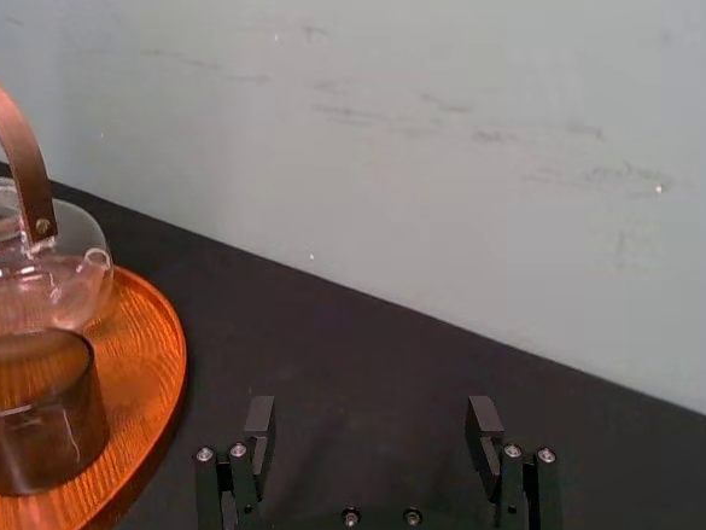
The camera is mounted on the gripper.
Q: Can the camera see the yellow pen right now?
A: no
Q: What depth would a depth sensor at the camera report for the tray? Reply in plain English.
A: The tray sits about 0.339 m away.
